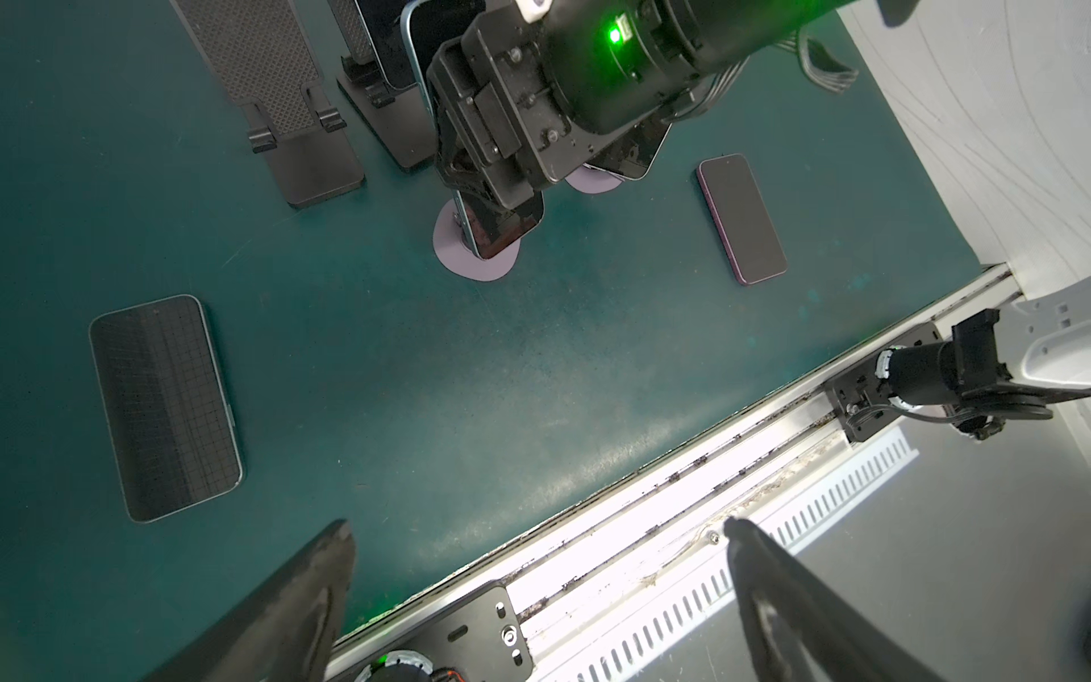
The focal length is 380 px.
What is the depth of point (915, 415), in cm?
41.0
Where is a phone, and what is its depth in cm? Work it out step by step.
Position in the image: (729, 186)
Endpoints: (717, 158), (766, 279)
Apparent span = sqrt((766 - 717)**2 + (279 - 158)**2) = 131 px
Physical span ~ 14.7 cm
Depth = focal length * physical span / apparent span = 380 * 14.7 / 131 = 42.6 cm
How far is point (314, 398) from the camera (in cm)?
31.4
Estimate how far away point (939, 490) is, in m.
0.437
